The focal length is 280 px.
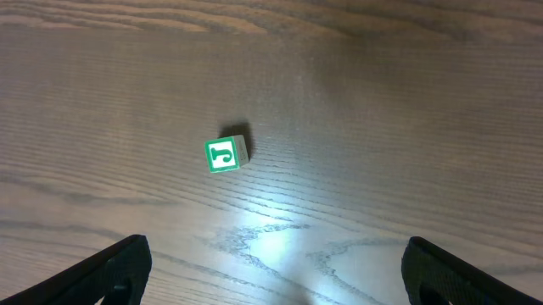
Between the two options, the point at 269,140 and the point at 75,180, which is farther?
the point at 75,180

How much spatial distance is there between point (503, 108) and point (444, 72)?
5.7 cm

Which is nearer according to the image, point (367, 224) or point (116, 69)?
point (367, 224)

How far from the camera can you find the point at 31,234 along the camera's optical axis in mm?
345

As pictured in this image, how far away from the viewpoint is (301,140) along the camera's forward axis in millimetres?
266

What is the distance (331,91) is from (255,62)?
0.255 feet

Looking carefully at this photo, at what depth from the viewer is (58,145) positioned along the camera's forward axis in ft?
1.05

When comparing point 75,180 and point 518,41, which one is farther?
point 75,180

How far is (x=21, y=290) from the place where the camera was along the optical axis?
35.9cm

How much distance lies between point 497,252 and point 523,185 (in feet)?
0.21

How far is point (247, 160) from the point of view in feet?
0.90

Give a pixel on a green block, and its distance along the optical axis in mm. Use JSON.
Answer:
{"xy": [226, 156], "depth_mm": 247}

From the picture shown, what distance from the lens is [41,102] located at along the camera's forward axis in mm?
319

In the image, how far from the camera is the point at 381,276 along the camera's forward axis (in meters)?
0.27

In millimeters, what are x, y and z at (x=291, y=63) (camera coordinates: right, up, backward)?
(17, 84, -260)

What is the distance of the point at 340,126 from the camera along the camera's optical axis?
25.7cm

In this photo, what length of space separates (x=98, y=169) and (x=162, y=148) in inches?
3.42

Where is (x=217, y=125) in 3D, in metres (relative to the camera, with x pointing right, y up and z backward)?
(-0.057, 0.028, -0.281)
